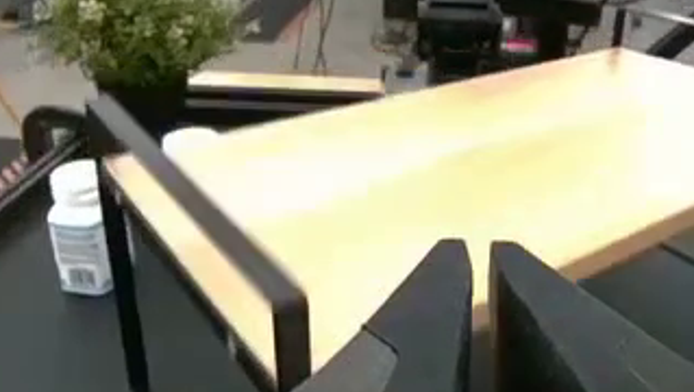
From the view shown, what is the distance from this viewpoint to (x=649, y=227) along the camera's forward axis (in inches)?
11.84

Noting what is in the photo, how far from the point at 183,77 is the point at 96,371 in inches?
12.34

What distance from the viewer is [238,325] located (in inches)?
9.51

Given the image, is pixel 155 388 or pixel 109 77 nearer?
pixel 155 388

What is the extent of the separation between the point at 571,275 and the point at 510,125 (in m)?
0.146

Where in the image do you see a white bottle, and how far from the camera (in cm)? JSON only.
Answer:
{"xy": [81, 223], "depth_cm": 48.9}

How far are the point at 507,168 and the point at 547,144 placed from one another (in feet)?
0.133

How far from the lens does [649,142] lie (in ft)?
1.248

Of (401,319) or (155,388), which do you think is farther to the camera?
(155,388)

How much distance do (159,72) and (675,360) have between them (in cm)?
62.6

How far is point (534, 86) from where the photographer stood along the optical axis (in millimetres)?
469

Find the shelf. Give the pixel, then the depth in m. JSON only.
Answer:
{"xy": [577, 160], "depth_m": 0.360}

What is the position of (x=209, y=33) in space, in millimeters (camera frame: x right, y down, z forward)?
(-125, -150, 655)

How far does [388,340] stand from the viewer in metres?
0.073

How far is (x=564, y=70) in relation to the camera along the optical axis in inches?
19.61

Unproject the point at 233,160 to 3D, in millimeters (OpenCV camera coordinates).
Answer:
(-56, -19, 363)

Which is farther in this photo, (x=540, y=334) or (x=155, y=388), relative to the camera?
(x=155, y=388)

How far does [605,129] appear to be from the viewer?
39.7 centimetres

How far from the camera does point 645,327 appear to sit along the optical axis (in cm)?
46.5
